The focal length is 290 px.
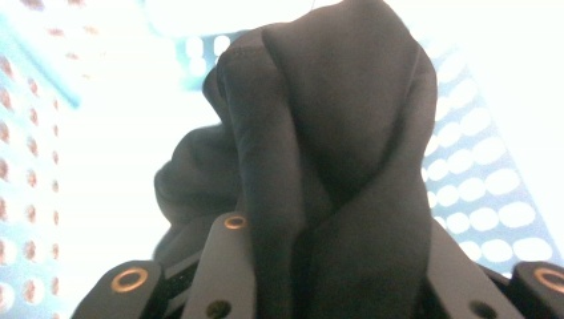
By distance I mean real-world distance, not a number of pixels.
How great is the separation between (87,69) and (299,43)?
0.131m

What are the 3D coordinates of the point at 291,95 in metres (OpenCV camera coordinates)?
(0.003, -0.017, 0.075)

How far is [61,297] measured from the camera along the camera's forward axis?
0.126 m

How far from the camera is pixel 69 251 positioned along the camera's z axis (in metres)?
0.137

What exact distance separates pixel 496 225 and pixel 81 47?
0.699ft

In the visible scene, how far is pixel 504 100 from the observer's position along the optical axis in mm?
249

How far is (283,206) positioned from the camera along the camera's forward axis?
0.228 ft

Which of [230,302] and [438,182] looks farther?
[438,182]

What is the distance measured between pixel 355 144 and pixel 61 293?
0.143 meters

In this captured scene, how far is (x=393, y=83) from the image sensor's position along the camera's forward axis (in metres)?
0.073

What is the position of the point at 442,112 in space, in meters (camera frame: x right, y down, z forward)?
(0.085, -0.025, 0.152)

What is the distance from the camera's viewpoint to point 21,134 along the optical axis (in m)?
0.118

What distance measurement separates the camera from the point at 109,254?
5.94 inches

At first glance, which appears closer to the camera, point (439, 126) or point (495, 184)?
point (495, 184)

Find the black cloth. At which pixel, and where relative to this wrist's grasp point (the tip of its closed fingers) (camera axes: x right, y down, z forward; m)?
(319, 133), offset (0.000, -0.014, -0.041)

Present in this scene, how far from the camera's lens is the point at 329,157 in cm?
7.2

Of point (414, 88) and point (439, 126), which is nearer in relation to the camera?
point (414, 88)

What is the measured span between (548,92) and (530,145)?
67mm
